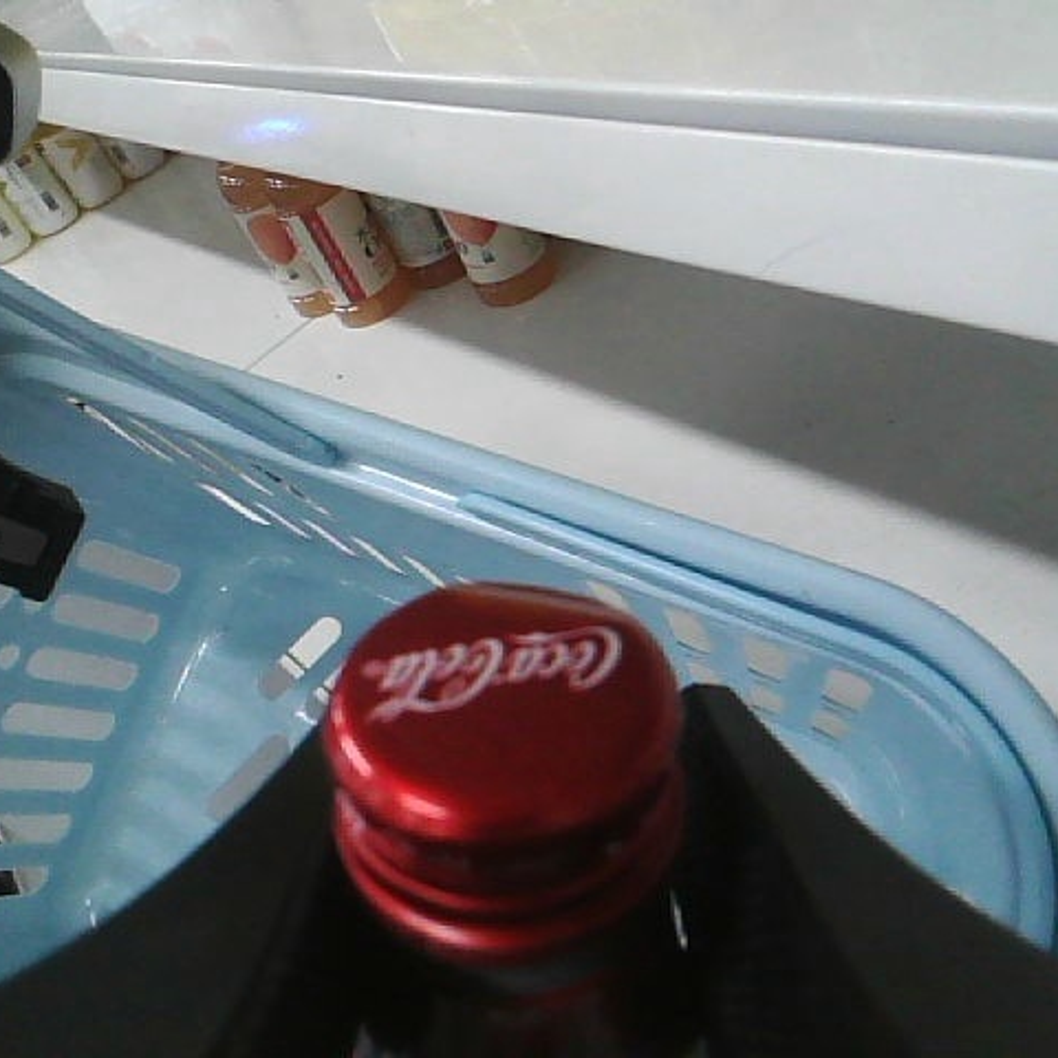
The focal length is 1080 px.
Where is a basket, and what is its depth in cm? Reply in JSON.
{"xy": [51, 748], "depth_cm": 37.1}
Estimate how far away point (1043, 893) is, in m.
0.17
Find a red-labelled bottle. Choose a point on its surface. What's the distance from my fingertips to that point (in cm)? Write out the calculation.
Where the fingertips would meet: at (534, 769), depth: about 12.0 cm
Red-labelled bottle: at (501, 728), depth: about 8.4 cm
Ahead = object depth - fingertip depth = 8.4 - 12.0 = -3.6 cm
Right of the fingertips: about -0.3 cm
Down from the fingertips: about -1.2 cm
Distance = sqrt(ahead^2 + right^2 + down^2) = sqrt((-3.6)^2 + (-0.3)^2 + (-1.2)^2) = 3.8 cm
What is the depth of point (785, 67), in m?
0.22
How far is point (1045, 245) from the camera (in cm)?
17.3
